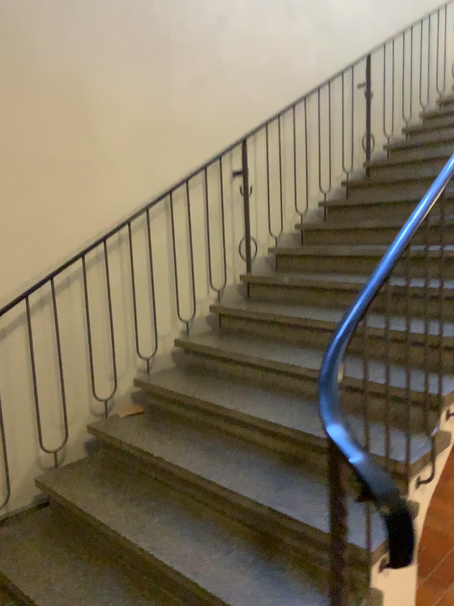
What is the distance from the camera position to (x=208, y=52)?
328cm

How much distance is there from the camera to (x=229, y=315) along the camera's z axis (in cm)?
317

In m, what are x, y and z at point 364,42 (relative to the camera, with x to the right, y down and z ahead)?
(1.23, -2.25, 4.45)

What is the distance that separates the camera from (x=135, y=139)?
295cm

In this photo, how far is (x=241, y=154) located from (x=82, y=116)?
48.3 inches

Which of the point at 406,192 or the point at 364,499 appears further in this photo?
the point at 406,192

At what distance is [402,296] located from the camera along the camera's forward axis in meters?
2.30

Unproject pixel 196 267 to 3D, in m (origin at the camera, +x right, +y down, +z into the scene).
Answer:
(-0.20, -0.19, 3.38)

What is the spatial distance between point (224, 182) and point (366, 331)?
1.65 metres

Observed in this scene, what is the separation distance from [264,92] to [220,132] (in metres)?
0.56

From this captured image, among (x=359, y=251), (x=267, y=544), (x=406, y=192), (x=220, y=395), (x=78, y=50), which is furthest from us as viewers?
(x=406, y=192)

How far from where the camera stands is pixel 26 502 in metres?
2.45

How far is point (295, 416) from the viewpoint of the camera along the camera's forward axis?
2.16 meters

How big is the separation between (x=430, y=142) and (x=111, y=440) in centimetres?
328

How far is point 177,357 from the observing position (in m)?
3.11

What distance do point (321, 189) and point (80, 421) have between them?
2703 millimetres

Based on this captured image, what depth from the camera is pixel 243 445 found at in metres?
2.25

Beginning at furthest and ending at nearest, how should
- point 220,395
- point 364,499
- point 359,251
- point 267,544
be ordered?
point 359,251 → point 220,395 → point 267,544 → point 364,499

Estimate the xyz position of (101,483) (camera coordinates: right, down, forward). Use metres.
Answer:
(-0.57, 0.85, 2.30)

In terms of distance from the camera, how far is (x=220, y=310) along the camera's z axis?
3260 mm

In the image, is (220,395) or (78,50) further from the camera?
(78,50)

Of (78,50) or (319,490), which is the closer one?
(319,490)

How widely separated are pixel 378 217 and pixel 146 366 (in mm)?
1859
